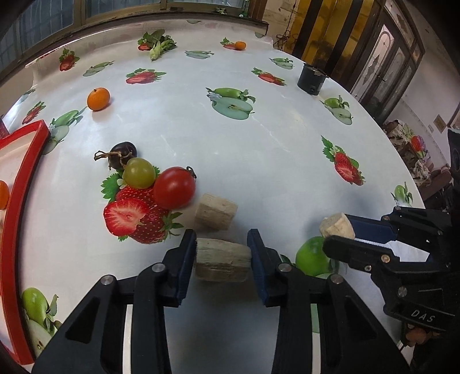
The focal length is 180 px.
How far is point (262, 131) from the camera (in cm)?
21.2
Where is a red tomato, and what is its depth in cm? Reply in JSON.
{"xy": [174, 188], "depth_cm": 11.9}
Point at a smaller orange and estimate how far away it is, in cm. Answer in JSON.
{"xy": [240, 45], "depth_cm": 42.7}
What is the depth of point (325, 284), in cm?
6.6
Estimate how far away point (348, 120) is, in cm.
29.5
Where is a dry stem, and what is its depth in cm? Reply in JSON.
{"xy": [113, 153], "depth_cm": 12.7}
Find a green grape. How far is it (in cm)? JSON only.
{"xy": [139, 173], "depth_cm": 12.9}
